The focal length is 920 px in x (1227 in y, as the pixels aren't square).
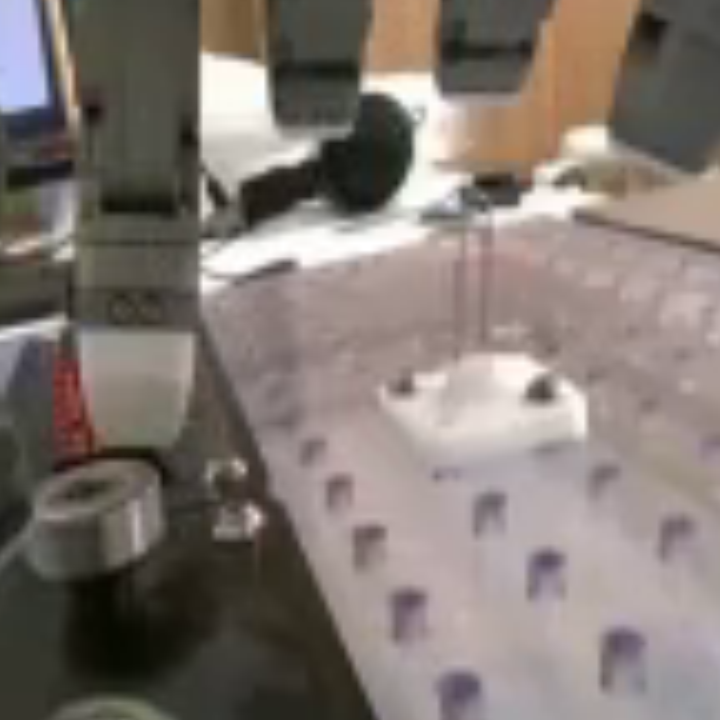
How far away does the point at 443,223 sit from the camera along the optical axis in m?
0.891

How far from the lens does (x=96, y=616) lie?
0.474 ft

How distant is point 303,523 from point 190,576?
1.46 inches

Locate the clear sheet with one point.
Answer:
(603, 583)

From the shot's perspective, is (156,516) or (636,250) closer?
(156,516)

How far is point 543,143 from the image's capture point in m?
2.745

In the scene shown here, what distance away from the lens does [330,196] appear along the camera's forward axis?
1026mm

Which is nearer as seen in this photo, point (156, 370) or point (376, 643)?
point (376, 643)

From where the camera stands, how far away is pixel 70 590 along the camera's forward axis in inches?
5.87

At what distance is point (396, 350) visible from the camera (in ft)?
0.943

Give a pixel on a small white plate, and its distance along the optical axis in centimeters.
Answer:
[463,410], 20.8 centimeters

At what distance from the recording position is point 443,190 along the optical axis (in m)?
1.062

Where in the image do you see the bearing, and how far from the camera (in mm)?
(103, 523), 136 mm

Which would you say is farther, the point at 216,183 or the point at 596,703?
the point at 216,183

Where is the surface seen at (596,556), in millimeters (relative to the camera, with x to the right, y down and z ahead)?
(40, 25, 159)

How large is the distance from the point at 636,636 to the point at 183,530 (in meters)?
0.082

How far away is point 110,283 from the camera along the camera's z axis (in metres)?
0.196

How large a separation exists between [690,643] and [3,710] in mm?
99

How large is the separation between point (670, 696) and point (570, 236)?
292 mm

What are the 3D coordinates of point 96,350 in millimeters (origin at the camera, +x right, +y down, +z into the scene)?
(-58, -2, 197)
